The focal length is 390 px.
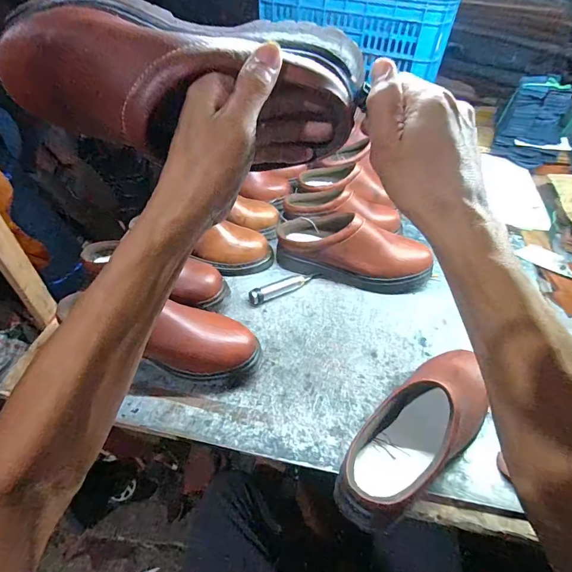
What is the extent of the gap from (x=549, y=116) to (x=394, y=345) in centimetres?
85.2

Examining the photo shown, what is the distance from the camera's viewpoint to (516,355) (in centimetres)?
24.3

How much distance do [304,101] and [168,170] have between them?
11.0cm

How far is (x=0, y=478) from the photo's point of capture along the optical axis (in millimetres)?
246

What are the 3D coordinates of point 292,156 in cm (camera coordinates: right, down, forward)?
(0.5, -10.2, 30.6)

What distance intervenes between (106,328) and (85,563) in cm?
123.6

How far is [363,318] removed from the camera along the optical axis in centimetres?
67.5

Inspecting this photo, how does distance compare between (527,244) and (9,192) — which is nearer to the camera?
(527,244)

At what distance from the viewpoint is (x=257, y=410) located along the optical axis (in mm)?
540

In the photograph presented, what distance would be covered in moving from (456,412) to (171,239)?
0.36 m

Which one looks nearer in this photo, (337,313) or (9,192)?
(337,313)

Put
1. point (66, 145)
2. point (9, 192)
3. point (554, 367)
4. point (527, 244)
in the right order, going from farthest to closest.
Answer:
point (66, 145), point (9, 192), point (527, 244), point (554, 367)

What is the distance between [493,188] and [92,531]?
1.50 metres

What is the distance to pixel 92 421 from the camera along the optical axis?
28.2cm

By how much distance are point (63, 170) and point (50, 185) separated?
0.237ft

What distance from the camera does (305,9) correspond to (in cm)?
102.2

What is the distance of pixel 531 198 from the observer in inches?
37.67

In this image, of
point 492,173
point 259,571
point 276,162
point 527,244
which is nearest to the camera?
point 276,162

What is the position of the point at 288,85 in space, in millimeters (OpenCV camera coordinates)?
(2, -138, 266)

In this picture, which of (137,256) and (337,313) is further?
(337,313)

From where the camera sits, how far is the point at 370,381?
0.58 metres

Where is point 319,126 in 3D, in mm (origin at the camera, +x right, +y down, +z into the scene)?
(25, -120, 292)

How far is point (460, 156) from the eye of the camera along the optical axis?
0.803ft
